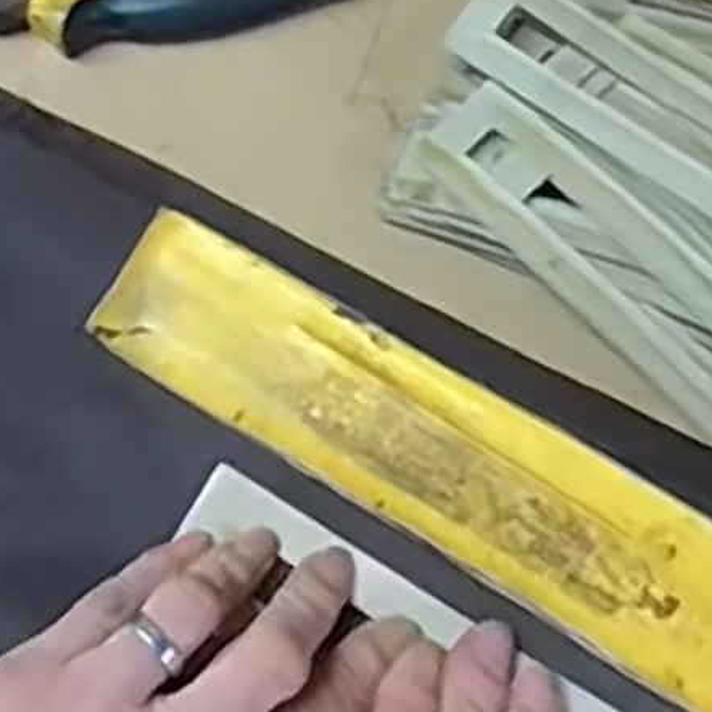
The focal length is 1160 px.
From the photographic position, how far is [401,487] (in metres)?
0.34

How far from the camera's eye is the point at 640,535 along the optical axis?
340 mm

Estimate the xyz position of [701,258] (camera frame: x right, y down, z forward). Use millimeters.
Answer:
(116, -34, 406)

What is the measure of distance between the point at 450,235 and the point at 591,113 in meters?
0.07

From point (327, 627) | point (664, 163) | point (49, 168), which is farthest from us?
point (664, 163)

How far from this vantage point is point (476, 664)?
0.34 m

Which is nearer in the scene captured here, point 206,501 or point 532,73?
point 206,501

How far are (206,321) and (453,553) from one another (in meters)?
0.10

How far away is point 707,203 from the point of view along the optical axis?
41.0cm

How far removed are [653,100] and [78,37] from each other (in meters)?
0.22

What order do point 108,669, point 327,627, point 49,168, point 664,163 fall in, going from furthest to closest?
point 664,163 > point 49,168 > point 327,627 > point 108,669

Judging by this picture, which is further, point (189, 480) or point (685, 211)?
point (685, 211)

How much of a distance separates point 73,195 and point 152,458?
0.09 metres

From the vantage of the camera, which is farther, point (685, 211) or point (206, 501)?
point (685, 211)

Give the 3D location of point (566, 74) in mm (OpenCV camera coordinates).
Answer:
(77, -103, 423)

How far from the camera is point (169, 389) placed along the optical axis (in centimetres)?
35.1

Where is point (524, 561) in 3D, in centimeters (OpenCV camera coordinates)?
(4.5, 5.5, 34.1)

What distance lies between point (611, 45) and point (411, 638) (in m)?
0.23

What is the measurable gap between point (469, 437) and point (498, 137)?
0.406ft

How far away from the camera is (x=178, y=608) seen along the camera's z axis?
305 mm

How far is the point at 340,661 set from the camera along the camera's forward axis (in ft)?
1.08

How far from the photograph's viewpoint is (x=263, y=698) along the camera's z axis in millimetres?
303

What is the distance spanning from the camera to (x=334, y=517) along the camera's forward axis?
13.68 inches
